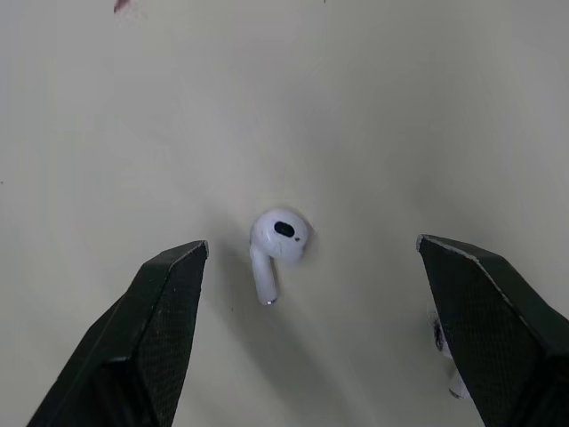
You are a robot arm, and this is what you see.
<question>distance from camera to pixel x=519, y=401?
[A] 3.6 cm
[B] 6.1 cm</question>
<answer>B</answer>
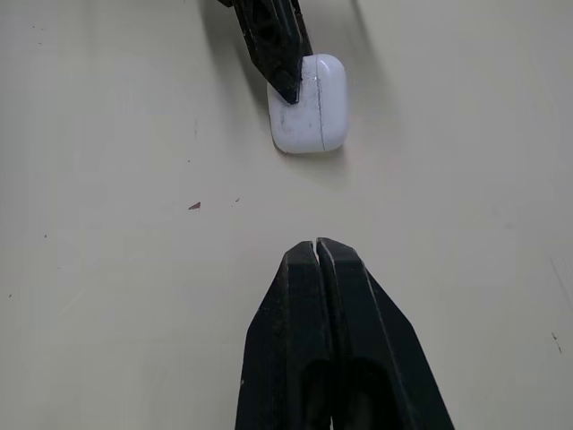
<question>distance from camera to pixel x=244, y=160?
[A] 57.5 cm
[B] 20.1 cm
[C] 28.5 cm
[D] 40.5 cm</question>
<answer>B</answer>
